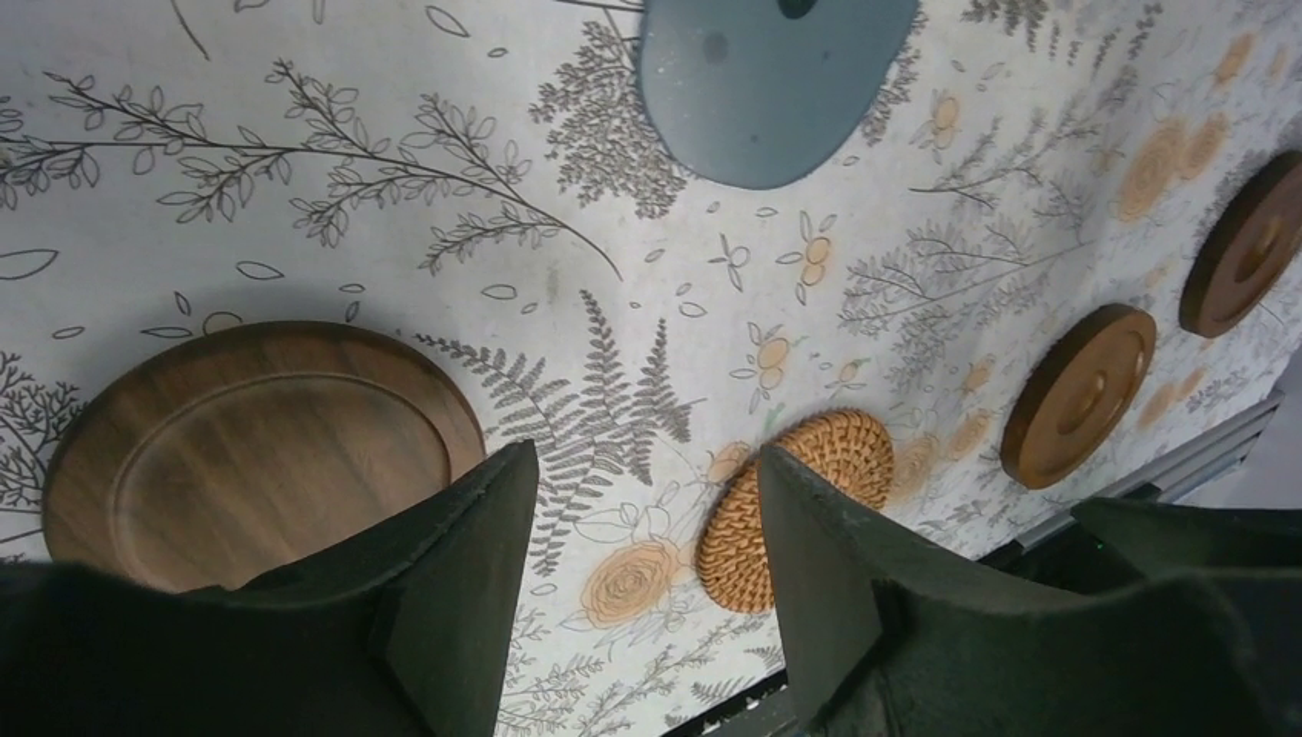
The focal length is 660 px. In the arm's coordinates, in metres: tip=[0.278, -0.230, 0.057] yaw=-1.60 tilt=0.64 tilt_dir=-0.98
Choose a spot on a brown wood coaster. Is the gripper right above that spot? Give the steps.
Brown wood coaster: at (283, 430)
Where the gripper would land: (561, 373)
Gap right in the image ≈ -0.069 m
Gap up in the image ≈ 0.006 m, after correcting for the viewing angle (in raw pixels, the point is below the landing spot)
Image right, in the arm's axes = (cos(yaw), sin(yaw)) = (cos(-1.60), sin(-1.60)) = (-0.029, -1.000)
Image up, in the arm's axes = (-sin(yaw), cos(yaw)) = (1.000, -0.029)
Move = gap right · image right + gap up · image up = -0.069 · (-0.029, -1.000) + 0.006 · (1.000, -0.029) = (0.008, 0.069) m
New position = tip + move = (0.278, -0.230) + (0.008, 0.069) = (0.286, -0.161) m
Length of the move = √(0.008² + 0.069²) = 0.069 m
Lined up (within 0.02 m)? 0.069 ≥ 0.02, so no
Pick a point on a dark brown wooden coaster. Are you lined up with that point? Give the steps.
Dark brown wooden coaster: at (1245, 257)
Where the gripper would land: (561, 373)
Gap right in the image ≈ 0.412 m
Gap up in the image ≈ -0.033 m, after correcting for the viewing angle (in raw pixels, the point is above the landing spot)
Image right, in the arm's axes = (cos(yaw), sin(yaw)) = (cos(-1.60), sin(-1.60)) = (-0.029, -1.000)
Image up, in the arm's axes = (-sin(yaw), cos(yaw)) = (1.000, -0.029)
Move = gap right · image right + gap up · image up = 0.412 · (-0.029, -1.000) + (-0.033) · (1.000, -0.029) = (-0.045, -0.411) m
New position = tip + move = (0.278, -0.230) + (-0.045, -0.411) = (0.233, -0.641) m
Length of the move = √((-0.045)² + (-0.411)²) = 0.413 m
Lined up (within 0.02 m)? 0.413 ≥ 0.02, so no
